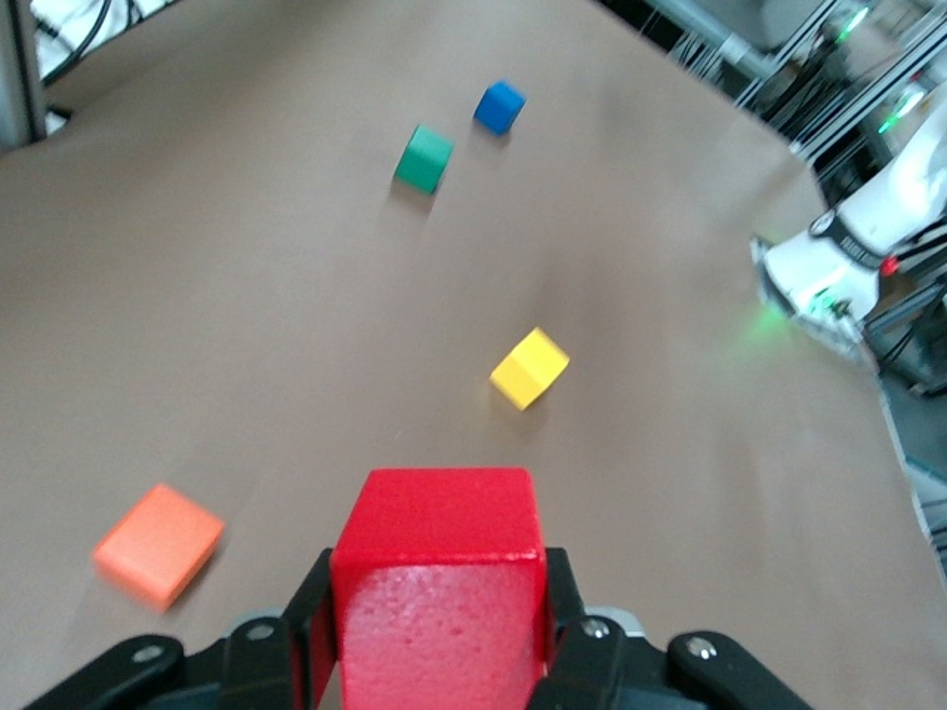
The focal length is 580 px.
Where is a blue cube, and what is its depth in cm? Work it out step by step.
Position in the image: (500, 105)
Edge pixels: (481, 97), (515, 117)
Size in the image = √((515 - 481)² + (117 - 97)²) = 39 px
Actual size ≈ 5.7 cm
Distance from the camera = focal length · actual size / size in the image = 580 · 5.7 / 39 = 84.8 cm
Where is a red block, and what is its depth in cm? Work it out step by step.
Position in the image: (435, 570)
Edge pixels: (334, 592), (545, 587)
Size in the image = √((545 - 334)² + (592 - 587)²) = 211 px
Actual size ≈ 4.9 cm
Distance from the camera = focal length · actual size / size in the image = 580 · 4.9 / 211 = 13.5 cm
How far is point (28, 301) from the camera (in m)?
0.426
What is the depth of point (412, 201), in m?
0.688
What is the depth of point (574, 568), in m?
0.520
